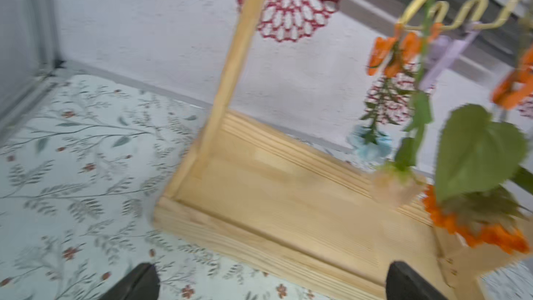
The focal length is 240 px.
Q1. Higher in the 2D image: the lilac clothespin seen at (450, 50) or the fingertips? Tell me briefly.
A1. In the 2D image, the lilac clothespin seen at (450, 50) appears higher than the fingertips.

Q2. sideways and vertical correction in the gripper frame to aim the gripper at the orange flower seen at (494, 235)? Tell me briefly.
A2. Move 0.200 meters right and 0.091 meters down.

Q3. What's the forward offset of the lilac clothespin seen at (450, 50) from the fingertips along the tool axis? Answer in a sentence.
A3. Depth-wise, along the approach, the lilac clothespin seen at (450, 50) lies in front of the fingers by 0.214 meters.

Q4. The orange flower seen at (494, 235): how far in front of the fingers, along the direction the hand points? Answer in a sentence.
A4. Only counting the approach direction, the orange flower seen at (494, 235) is forward of the fingertip plane by 0.101 meters.

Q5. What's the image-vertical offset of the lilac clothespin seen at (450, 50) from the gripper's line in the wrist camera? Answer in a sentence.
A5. In the wrist view, the vertical jog that puts the tool tip in line with the lilac clothespin seen at (450, 50) is 0.046 meters up.

